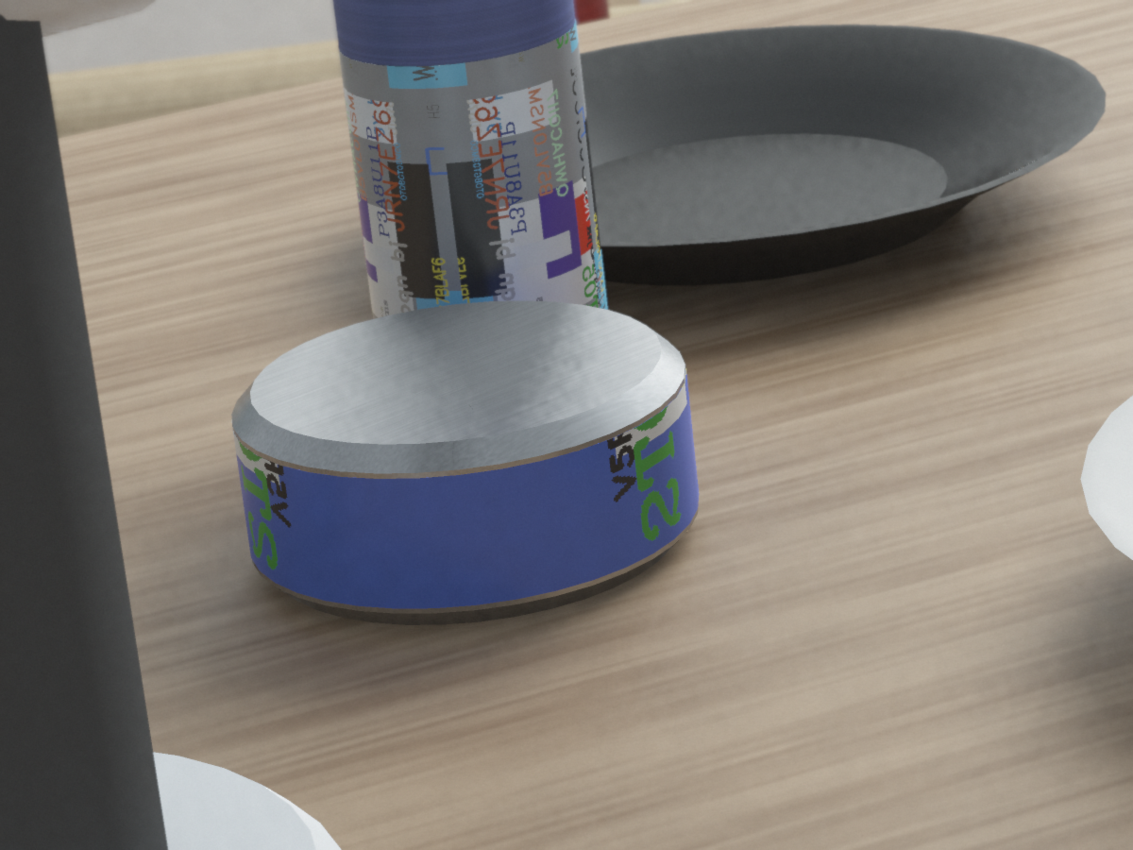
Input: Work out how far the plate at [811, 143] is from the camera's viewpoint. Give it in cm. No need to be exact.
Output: 100 centimeters.
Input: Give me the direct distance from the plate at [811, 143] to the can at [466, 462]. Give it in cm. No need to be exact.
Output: 28 centimeters.
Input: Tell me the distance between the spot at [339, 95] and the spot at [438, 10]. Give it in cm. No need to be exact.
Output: 29 centimeters.
